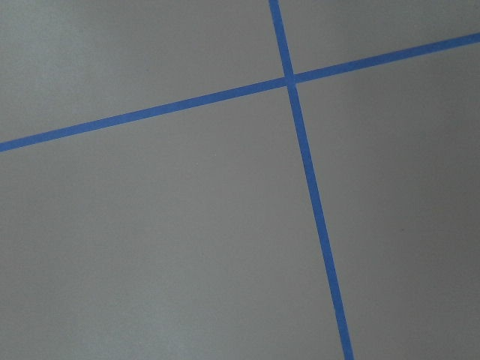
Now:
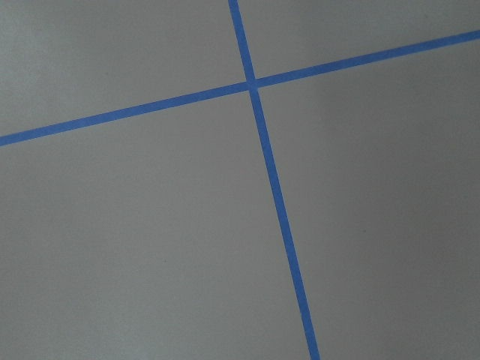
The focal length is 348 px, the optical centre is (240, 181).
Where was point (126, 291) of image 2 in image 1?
[164, 281]
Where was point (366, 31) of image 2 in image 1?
[409, 24]
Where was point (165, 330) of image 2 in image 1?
[201, 320]
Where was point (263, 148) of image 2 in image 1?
[300, 145]
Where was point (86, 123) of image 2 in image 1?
[128, 119]
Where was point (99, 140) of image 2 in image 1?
[140, 135]
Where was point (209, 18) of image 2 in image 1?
[248, 13]
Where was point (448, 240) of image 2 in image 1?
out of view
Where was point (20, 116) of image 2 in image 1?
[66, 112]
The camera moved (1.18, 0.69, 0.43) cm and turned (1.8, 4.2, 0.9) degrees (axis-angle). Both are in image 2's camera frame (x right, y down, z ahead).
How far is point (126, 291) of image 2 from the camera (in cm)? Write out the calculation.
In image 1: (164, 281)
Lens distortion: small
With the camera's turn undone = (164, 281) rotated by (-1.8, -4.2, -0.9) degrees = (138, 296)
Shift in x = 138 - 126 = 12 px
Pixels from centre = 138 - 240 = -102 px
Depth = (focal length · move right - pixels from centre · move ahead) / shift = (348 · 1.18 - (-102) · 0.43) / 12 = (410.64 - (-43.86)) / 12 = 454.5 / 12 = 37.9 cm
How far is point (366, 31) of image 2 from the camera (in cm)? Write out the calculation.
In image 1: (409, 24)
Lens distortion: small
With the camera's turn undone = (409, 24) rotated by (-1.8, -4.2, -0.9) degrees = (374, 39)
Shift in x = 374 - 366 = 8 px, too small to triangulate
Estimated depth ≈ 37.9 cm
